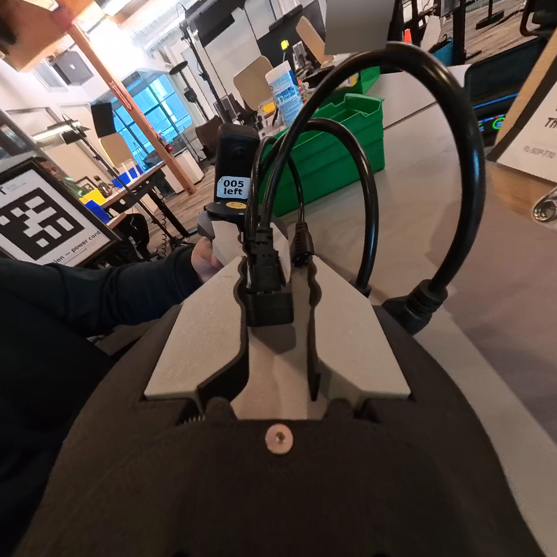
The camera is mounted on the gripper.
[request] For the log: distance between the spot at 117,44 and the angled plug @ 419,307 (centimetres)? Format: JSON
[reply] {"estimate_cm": 649.9}
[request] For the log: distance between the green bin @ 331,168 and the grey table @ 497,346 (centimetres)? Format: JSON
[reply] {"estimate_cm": 34.3}
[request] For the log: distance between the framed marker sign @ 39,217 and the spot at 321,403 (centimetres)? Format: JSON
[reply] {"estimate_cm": 90.2}
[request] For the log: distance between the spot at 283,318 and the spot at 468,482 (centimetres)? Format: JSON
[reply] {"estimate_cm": 13.3}
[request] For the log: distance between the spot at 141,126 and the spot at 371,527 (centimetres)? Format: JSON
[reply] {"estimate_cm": 572.2}
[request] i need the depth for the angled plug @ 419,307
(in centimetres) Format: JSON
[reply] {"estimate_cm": 12.9}
